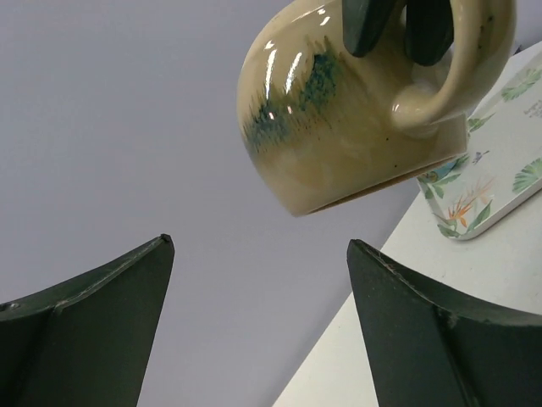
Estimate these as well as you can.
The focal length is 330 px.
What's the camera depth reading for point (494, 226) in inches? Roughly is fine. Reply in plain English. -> The image puts point (494, 226) at a depth of 17 inches.
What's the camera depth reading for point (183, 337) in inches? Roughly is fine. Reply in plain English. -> The image puts point (183, 337) at a depth of 24 inches.
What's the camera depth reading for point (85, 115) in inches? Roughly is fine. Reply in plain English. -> The image puts point (85, 115) at a depth of 22 inches.
